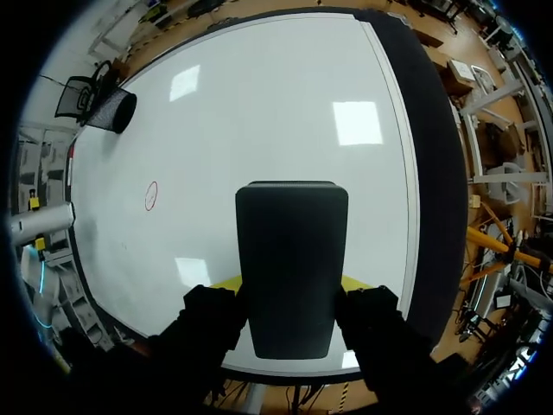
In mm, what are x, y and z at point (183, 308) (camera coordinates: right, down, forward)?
(-163, 158, 220)

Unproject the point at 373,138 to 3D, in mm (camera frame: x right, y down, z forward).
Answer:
(93, -74, 170)

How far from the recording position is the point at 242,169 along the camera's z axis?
189 millimetres

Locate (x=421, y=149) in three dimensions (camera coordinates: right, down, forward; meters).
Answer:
(0.158, -0.069, 0.165)

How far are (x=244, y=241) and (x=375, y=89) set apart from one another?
8.49 inches

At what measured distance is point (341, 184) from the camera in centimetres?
17.9

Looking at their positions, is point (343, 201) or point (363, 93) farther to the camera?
point (363, 93)

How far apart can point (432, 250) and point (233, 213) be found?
0.815 feet

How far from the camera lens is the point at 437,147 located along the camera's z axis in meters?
0.161

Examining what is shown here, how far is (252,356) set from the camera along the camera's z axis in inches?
8.44

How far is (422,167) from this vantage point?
167 millimetres

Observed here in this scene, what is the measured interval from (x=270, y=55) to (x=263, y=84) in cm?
5.1

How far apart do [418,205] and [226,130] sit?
0.776ft

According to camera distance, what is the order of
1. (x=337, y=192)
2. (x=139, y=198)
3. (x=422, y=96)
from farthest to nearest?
(x=139, y=198) → (x=422, y=96) → (x=337, y=192)

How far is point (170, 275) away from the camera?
0.708 ft

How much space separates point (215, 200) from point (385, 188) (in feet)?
0.617

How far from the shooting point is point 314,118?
0.578ft

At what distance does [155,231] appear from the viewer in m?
0.212

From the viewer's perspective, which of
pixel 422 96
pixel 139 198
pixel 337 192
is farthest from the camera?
pixel 139 198

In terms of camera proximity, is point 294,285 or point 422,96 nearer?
point 294,285

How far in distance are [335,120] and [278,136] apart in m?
0.064

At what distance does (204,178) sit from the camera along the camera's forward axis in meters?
0.196

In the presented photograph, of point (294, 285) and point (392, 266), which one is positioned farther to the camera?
point (392, 266)
